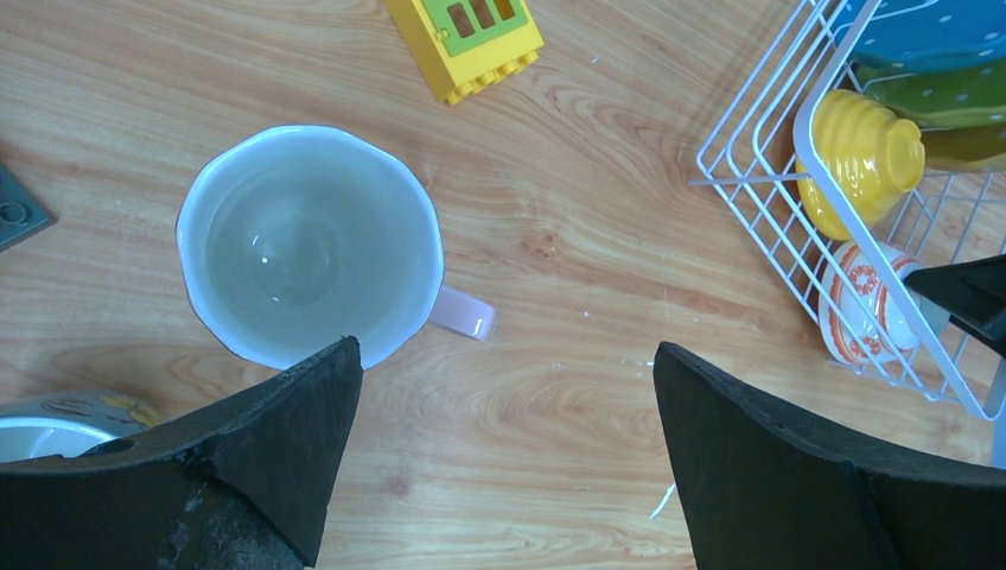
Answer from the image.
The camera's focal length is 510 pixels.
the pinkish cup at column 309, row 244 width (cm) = 8.1
